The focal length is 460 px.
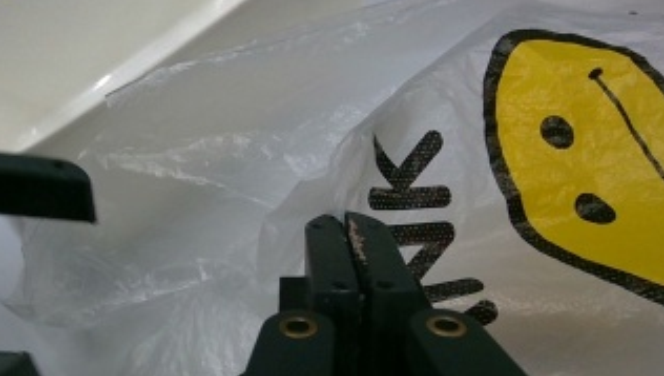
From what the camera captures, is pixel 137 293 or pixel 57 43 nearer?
pixel 137 293

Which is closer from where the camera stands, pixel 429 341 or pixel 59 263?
pixel 429 341

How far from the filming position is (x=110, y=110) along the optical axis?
8.31 inches

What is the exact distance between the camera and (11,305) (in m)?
0.259

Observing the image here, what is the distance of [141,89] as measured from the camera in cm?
21.6

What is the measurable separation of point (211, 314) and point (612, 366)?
17.8 cm

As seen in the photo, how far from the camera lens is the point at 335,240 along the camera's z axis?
0.307ft

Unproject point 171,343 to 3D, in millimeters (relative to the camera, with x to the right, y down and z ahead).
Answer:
(-83, 80, 226)

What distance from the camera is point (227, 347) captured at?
0.218 metres

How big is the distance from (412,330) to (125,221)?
223mm

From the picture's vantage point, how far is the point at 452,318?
7.0 centimetres

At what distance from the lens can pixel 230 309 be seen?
22.9 cm

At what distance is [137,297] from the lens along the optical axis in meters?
0.244

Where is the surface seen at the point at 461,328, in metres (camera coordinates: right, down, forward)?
(0.019, 0.021, 0.068)

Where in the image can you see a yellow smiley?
(608, 169)

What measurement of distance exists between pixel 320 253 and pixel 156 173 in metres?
0.185

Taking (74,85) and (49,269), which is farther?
(74,85)

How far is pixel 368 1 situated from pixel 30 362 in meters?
0.362
